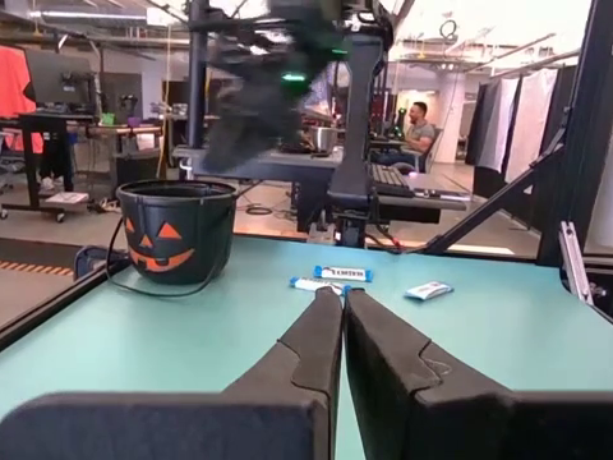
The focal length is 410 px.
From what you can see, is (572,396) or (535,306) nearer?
(572,396)

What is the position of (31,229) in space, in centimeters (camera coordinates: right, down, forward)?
(-243.6, -0.5, 361.7)

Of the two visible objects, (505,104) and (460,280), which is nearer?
(460,280)

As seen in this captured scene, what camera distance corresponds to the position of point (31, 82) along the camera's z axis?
341.2cm

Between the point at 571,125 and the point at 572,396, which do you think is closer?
the point at 572,396

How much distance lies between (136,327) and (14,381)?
0.130m

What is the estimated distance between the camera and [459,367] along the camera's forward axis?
65mm

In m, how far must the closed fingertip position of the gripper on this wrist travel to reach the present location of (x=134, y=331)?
0.431

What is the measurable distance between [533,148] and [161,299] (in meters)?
3.683

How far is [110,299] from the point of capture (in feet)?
1.791

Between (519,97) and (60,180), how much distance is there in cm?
462.4

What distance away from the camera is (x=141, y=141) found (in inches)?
169.88

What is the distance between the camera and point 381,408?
0.232 feet

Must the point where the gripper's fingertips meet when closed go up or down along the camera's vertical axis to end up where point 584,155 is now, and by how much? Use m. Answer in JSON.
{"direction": "up", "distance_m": 0.144}

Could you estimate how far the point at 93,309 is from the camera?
52.0 cm

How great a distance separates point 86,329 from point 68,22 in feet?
17.401

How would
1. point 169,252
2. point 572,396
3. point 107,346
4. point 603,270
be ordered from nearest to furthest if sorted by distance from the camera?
point 572,396 < point 107,346 < point 169,252 < point 603,270

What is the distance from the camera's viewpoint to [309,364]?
6.6cm

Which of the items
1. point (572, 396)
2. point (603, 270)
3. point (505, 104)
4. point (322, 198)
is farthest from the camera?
point (505, 104)

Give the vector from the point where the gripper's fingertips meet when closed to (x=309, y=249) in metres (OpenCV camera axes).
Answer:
(-0.004, 0.017, 0.674)

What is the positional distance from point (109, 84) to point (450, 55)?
3.591 m

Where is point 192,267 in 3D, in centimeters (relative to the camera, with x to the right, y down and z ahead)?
(-16.3, 5.4, 58.8)

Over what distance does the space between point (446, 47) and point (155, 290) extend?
14.258 feet

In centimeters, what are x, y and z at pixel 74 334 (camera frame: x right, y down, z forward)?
(-26.2, 11.8, 46.2)

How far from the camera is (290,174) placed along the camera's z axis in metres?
1.056

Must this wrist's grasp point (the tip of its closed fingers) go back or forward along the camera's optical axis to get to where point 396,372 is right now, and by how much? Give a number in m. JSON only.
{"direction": "back", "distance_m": 0.046}

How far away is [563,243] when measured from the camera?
72.0 cm
